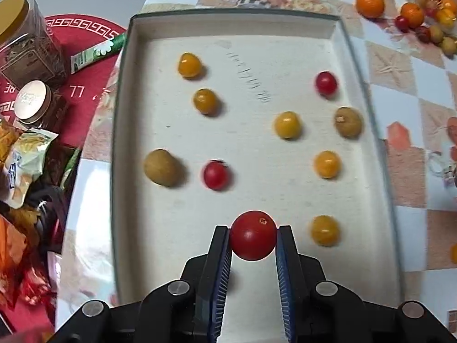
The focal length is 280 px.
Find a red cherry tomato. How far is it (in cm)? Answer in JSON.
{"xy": [252, 238], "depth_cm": 11.0}
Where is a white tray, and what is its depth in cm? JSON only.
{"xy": [262, 58], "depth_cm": 26.3}
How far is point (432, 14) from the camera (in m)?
0.316
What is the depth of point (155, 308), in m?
0.064
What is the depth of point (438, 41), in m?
0.311
